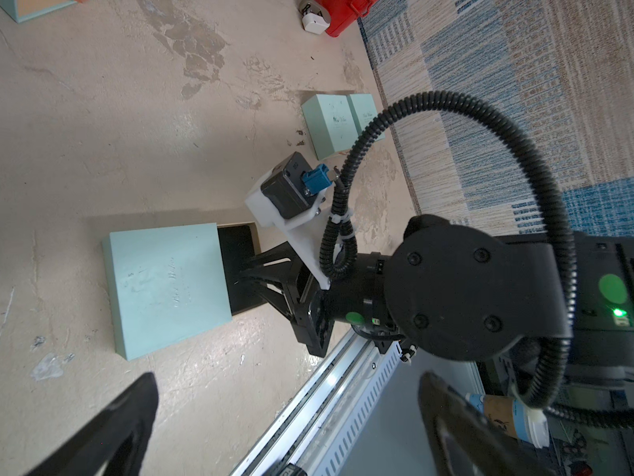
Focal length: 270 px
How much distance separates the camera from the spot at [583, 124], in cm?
53.2

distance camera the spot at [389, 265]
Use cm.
14.2

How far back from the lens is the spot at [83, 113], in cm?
20.4

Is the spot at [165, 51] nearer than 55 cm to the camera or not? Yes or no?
yes

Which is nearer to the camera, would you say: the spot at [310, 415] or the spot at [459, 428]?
spot at [459, 428]

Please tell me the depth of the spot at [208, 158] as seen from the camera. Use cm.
28.5

